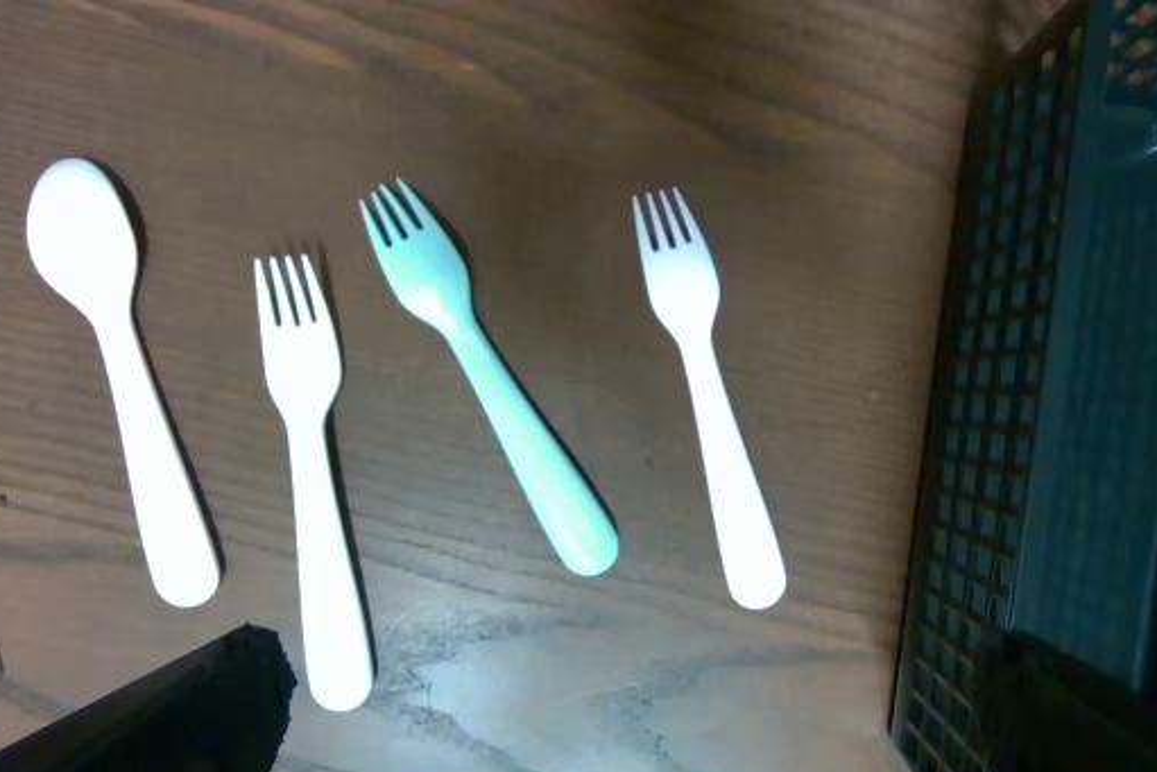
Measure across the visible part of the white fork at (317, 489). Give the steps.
Actual size: about 16.3 cm
Edge pixels: (289, 257), (345, 709)
Size in pixels = sqrt((345 - 289)^2 + (709 - 257)^2) = 455 px
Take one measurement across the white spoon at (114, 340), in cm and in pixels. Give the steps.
Actual size: about 16.0 cm
Edge pixels: (56, 164), (202, 602)
Size in pixels = sqrt((202 - 56)^2 + (602 - 164)^2) = 462 px
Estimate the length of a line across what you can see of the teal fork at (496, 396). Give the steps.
Actual size: about 15.9 cm
Edge pixels: (379, 189), (597, 573)
Size in pixels = sqrt((597 - 379)^2 + (573 - 189)^2) = 442 px
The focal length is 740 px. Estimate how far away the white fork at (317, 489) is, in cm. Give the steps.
Depth = focal length * actual size / size in pixels = 740 * 16.3 / 455 = 26.5 cm
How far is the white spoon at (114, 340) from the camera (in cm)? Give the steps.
Depth = focal length * actual size / size in pixels = 740 * 16.0 / 462 = 25.6 cm
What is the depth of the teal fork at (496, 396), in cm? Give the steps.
Depth = focal length * actual size / size in pixels = 740 * 15.9 / 442 = 26.6 cm
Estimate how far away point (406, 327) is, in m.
0.265
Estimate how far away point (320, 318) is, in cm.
26.0
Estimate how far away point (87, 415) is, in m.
0.256
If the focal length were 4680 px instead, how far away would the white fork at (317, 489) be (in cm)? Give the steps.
Depth = focal length * actual size / size in pixels = 4680 * 16.3 / 455 = 167.7 cm
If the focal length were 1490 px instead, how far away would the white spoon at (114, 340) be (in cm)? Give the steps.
Depth = focal length * actual size / size in pixels = 1490 * 16.0 / 462 = 51.6 cm
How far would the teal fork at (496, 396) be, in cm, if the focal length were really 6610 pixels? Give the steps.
Depth = focal length * actual size / size in pixels = 6610 * 15.9 / 442 = 237.8 cm
